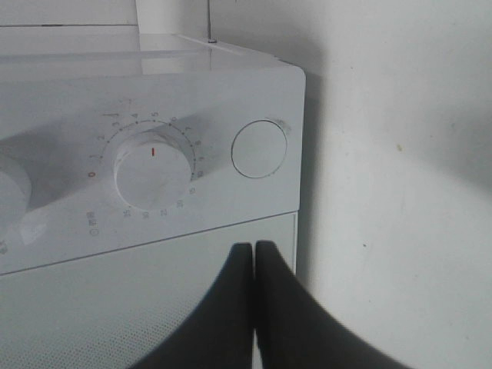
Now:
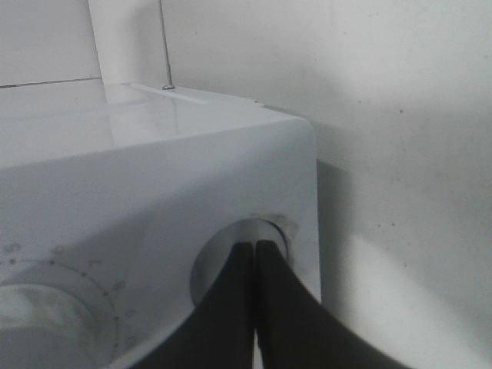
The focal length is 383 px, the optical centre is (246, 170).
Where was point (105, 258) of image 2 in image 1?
[193, 127]
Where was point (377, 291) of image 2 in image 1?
[331, 170]
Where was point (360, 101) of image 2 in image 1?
[333, 61]
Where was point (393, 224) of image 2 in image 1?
[342, 131]
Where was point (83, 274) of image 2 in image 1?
[182, 133]
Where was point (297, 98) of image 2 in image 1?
[301, 56]
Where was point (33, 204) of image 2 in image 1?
[165, 94]
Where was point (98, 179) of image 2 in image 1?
[194, 87]
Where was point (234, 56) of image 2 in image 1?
[263, 24]
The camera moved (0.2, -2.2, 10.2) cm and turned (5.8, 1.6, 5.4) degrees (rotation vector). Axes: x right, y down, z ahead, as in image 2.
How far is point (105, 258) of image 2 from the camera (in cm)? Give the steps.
In image 1: (193, 127)
Lens distortion: small
With the camera's turn undone = (193, 127) rotated by (-5.8, -1.6, -5.4) degrees = (180, 171)
Disparity in y = 171 − 258 = -87 px
Pixels from centre = 171 − 170 = 1 px
Depth = (focal length × move down − pixels from centre × move ahead) / disparity = (383 × (-2.2) − 1 × 10.2) / (-87) = (-842.6 − 10.2) / (-87) = -852.8 / (-87) = 9.8 cm
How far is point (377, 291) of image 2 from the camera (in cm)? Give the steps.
In image 1: (331, 170)
Lens distortion: small
With the camera's turn undone = (331, 170) rotated by (-5.8, -1.6, -5.4) degrees = (322, 201)
Disparity in y = 201 − 291 = -90 px
Pixels from centre = 201 − 170 = 31 px
Depth = (focal length × move down − pixels from centre × move ahead) / disparity = (383 × (-2.2) − 31 × 10.2) / (-90) = (-842.6 − 316.2) / (-90) = -1158.8 / (-90) = 12.9 cm
